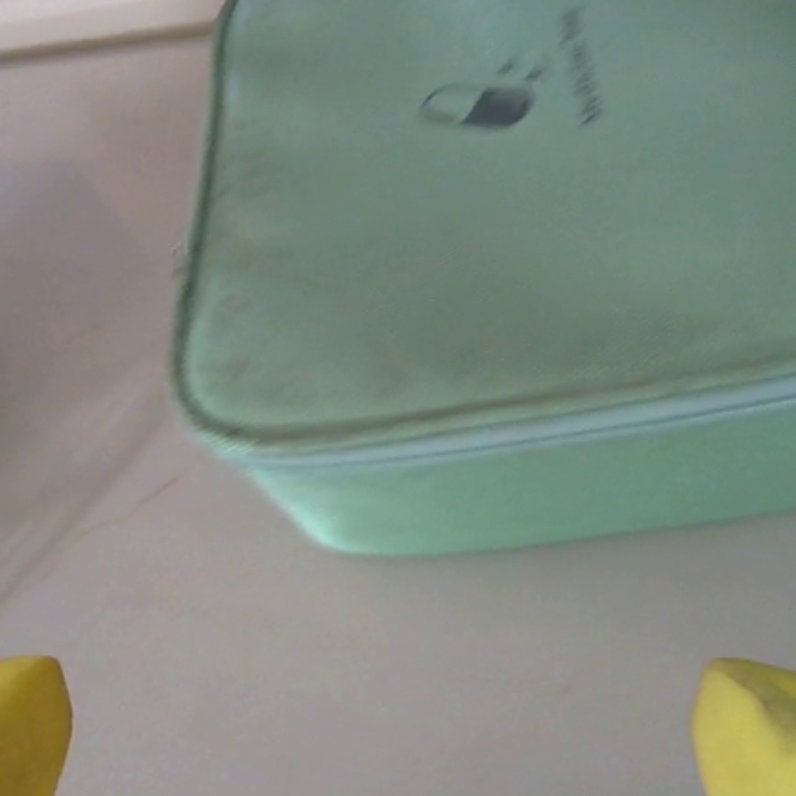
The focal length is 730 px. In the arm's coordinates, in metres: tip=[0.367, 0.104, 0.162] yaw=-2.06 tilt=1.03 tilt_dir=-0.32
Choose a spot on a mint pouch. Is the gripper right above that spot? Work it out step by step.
Mint pouch: at (578, 270)
Spot straight below the gripper: (515, 794)
Gap right in the image ≈ 0.039 m
Gap up in the image ≈ 0.117 m
Image right, in the arm's axes = (cos(yaw), sin(yaw)) = (cos(-2.06), sin(-2.06)) = (-0.470, -0.883)
Image up, in the arm's axes = (-sin(yaw), cos(yaw)) = (0.883, -0.470)
Move = gap right * image right + gap up * image up = 0.039 * (-0.470, -0.883) + 0.117 * (0.883, -0.470) = (0.085, -0.089) m
New position = tip + move = (0.367, 0.104) + (0.085, -0.089) = (0.452, 0.015) m
Length of the move = sqrt(0.085^2 + (-0.089)^2) = 0.123 m
Lined up (within 0.02 m)? 0.123 >= 0.02, so no
